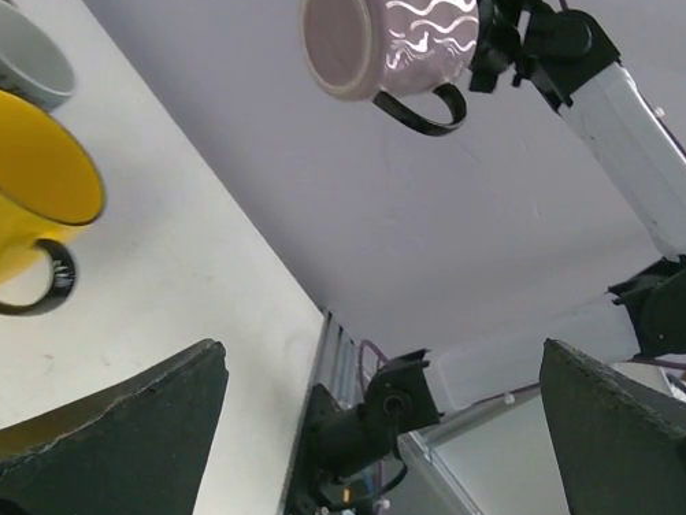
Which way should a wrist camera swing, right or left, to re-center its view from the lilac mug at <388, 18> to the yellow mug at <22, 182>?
left
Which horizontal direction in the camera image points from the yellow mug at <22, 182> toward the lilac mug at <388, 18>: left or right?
right
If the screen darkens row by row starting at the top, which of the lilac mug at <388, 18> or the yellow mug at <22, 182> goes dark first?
the lilac mug
